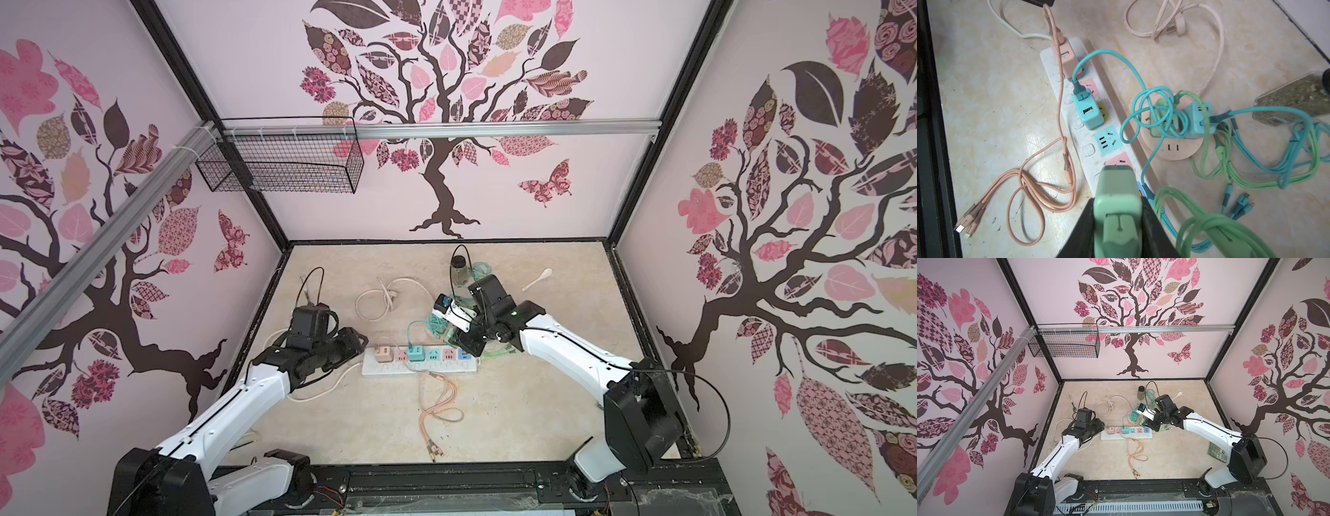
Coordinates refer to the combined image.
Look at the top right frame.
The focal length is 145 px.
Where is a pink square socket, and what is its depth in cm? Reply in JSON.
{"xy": [1118, 159], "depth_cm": 20.9}
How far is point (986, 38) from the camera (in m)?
0.297
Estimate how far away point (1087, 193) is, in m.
0.227
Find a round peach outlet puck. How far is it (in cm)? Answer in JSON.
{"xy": [1171, 147], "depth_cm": 21.4}
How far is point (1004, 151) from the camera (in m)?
0.243
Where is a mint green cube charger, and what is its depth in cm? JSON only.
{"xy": [1115, 192], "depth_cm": 7.8}
